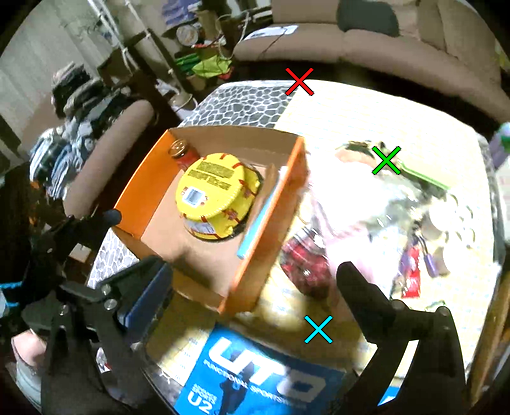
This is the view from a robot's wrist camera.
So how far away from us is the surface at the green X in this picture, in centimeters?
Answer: 25.2
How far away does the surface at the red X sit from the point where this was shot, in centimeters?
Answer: 48.5
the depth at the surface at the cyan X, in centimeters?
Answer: 21.5
